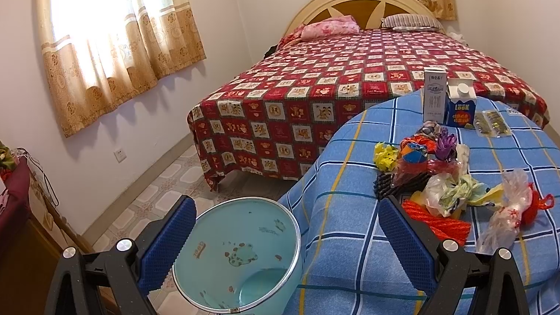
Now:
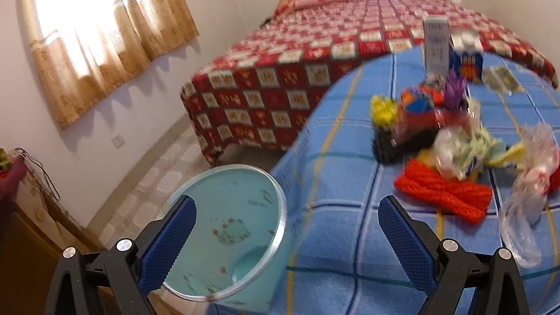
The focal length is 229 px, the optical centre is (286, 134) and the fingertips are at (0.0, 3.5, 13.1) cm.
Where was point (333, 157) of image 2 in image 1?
[340, 195]
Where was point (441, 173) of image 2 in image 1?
[429, 211]
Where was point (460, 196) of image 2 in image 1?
[444, 230]
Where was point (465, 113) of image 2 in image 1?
[453, 161]
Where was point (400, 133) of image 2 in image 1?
[398, 177]
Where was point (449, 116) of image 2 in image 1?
[439, 164]
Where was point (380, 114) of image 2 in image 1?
[382, 160]
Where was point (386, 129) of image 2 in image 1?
[386, 173]
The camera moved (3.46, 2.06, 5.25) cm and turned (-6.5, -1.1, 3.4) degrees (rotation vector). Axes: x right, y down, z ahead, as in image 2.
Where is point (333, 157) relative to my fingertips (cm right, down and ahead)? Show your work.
Match in image 1: (340, 195)
Lens distortion: too large to triangulate
Estimated depth ≈ 30.2 cm
Right of the camera = (x − centre x) × depth / focal length = (333 − 286) × 30.2 / 229 = 6.2 cm
Down from the camera = (y − centre y) × depth / focal length = (157 − 134) × 30.2 / 229 = 3.0 cm
Offset = (right, down, depth) − fingertips = (6.2, 3.0, 30.2) − (0.0, 3.5, 13.1) = (6.2, -0.5, 17.1) cm
If I closed now, would that point be between the fingertips? no
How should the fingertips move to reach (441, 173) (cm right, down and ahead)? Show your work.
Match in image 1: (429, 211)
Lens distortion: too large to triangulate
Estimated depth ≈ 19.5 cm
Right of the camera ≈ 16.0 cm
Down from the camera ≈ 4.1 cm
Offset = (right, down, depth) − fingertips = (16.0, 4.1, 19.5) − (0.0, 3.5, 13.1) = (16.0, 0.6, 6.4) cm
If I closed now, would that point be between the fingertips? no
